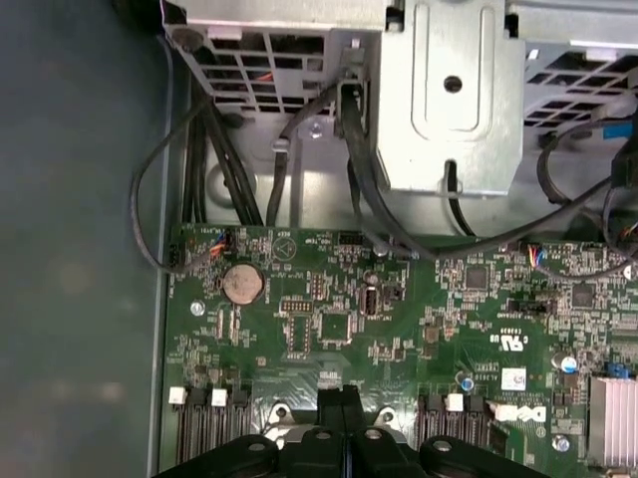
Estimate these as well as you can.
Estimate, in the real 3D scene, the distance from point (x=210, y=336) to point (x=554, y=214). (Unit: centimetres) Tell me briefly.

The actual distance between point (x=210, y=336) and point (x=554, y=214) is close to 18.5cm.

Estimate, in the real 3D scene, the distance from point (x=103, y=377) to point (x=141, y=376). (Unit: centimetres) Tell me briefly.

The actual distance between point (x=103, y=377) and point (x=141, y=376) is close to 3.7cm.

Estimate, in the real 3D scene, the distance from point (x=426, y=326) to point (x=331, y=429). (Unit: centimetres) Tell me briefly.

The actual distance between point (x=426, y=326) and point (x=331, y=429) is close to 11.2cm.

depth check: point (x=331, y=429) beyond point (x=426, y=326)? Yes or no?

no

